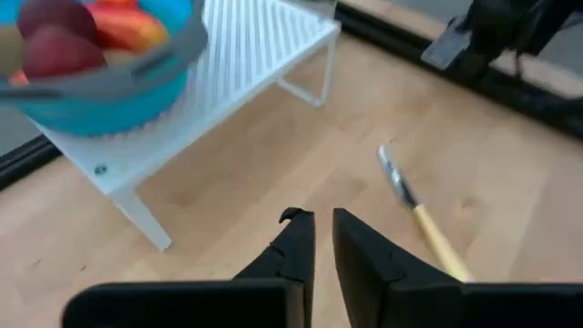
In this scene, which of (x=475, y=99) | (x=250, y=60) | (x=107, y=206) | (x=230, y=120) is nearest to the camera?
(x=250, y=60)

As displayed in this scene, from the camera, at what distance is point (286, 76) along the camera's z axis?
0.52m

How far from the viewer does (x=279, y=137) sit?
0.44 metres

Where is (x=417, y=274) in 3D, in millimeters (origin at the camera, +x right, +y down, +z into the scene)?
(25, 22, 60)

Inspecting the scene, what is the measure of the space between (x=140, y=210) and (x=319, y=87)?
34.9 centimetres

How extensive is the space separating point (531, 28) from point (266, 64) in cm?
40.9

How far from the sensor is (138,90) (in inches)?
6.78

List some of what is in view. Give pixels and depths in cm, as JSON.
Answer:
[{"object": "slim yellow-handled knife", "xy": [421, 217], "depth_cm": 36.4}]

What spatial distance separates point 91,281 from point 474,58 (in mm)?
625

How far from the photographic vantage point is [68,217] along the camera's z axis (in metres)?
0.35

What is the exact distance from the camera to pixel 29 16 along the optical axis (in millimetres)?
209

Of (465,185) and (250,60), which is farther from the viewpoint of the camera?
(465,185)

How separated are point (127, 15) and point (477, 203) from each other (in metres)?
0.45

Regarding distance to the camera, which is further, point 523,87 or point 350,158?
point 523,87

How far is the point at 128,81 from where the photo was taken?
17.2 centimetres

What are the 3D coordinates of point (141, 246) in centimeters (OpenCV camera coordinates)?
(-17.3, 9.0, 33.2)

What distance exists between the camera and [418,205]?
1.228 ft

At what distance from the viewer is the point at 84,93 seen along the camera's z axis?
0.544 ft
